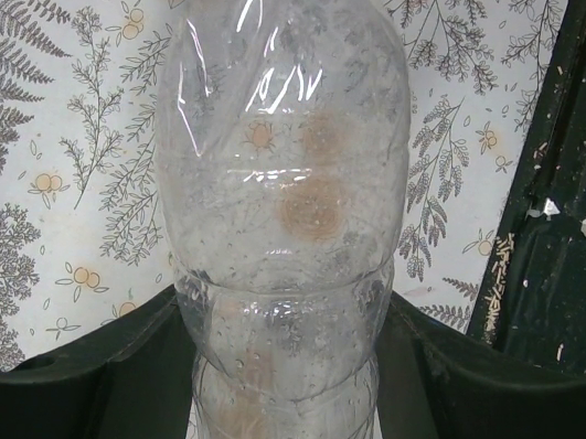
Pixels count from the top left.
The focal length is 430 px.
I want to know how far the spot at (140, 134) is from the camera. 10.2 in.
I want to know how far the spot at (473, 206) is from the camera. 10.0 in.
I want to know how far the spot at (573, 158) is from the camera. 10.2 in.
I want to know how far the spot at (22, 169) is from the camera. 10.2 in.
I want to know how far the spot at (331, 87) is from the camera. 3.1 in.
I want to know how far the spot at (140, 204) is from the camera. 10.2 in.
